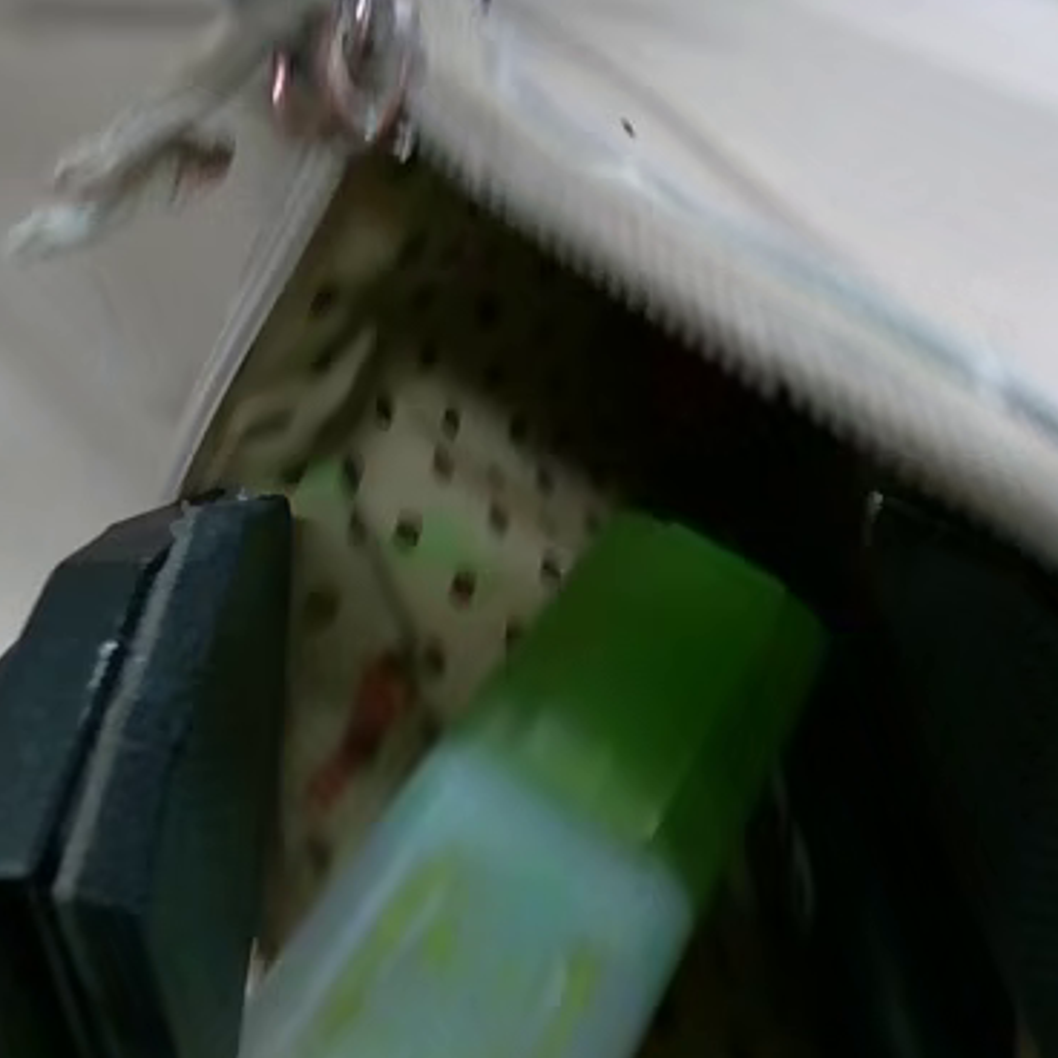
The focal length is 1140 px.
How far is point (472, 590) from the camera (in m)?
0.108
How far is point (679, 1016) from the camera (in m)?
0.094
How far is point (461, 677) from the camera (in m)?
0.105
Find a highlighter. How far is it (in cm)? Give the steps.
Location: (556, 852)
Edges: (405, 783), (692, 936)
Size in the image = sqrt((692 - 405)^2 + (936 - 783)^2) = 325 px
Actual size ≈ 2.5 cm
Depth = focal length * actual size / size in the image = 1140 * 2.5 / 325 = 8.8 cm
